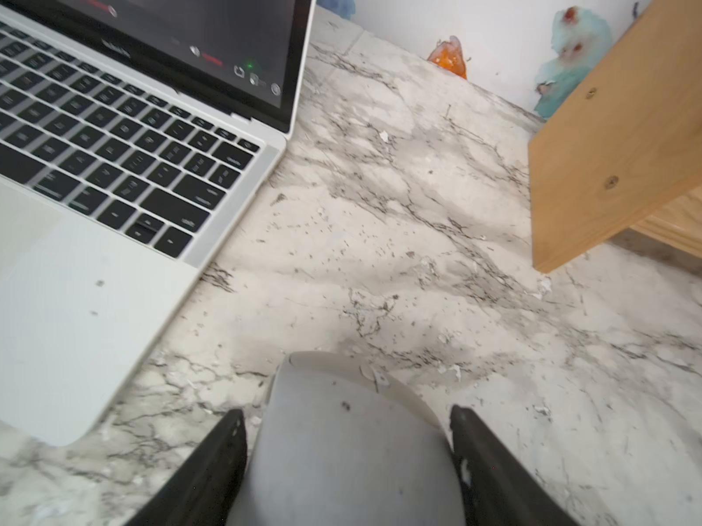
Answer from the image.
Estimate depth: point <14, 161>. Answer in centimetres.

~17.1 cm

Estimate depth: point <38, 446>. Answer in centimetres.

~12.9 cm

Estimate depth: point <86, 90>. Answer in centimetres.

~20.5 cm

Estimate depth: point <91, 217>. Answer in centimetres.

~16.9 cm

